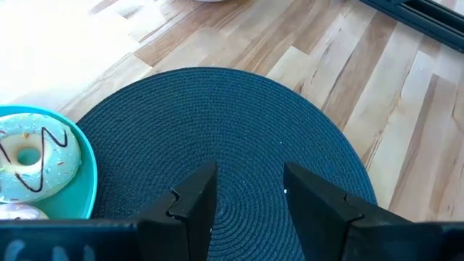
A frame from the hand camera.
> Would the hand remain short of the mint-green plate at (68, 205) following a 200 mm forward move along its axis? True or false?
false
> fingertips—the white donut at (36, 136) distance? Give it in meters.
0.235 m
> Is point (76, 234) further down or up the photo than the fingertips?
down
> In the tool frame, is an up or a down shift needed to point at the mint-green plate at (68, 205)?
down
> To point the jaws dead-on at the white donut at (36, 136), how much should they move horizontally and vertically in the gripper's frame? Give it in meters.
left 0.203 m, down 0.026 m
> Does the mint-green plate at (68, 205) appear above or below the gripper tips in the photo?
below
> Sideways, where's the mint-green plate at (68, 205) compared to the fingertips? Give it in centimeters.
left 17.7 cm
